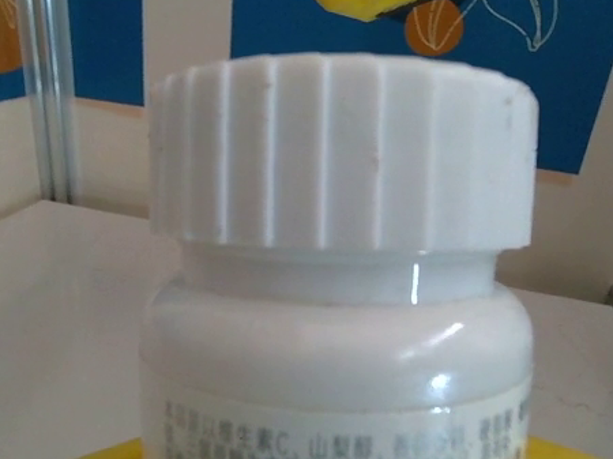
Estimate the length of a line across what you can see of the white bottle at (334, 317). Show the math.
True size ≈ 4.1 cm
Endpoints: (146, 314), (529, 321)
Size in the image = √((529 - 146)² + (321 - 314)²) = 383 px
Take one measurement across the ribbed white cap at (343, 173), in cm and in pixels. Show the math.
True size ≈ 1.6 cm
Endpoints: (343, 55), (343, 249)
Size in the image = 249 - 55 = 194 px
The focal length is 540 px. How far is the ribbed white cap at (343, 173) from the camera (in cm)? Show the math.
Distance = focal length × true size / size in the image = 540 × 1.6 / 194 = 4.5 cm
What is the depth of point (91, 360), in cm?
41.8
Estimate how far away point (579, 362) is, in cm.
48.1
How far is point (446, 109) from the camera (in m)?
0.043
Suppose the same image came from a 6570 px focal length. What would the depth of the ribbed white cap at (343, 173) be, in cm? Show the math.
Distance = focal length × true size / size in the image = 6570 × 1.6 / 194 = 54.2 cm
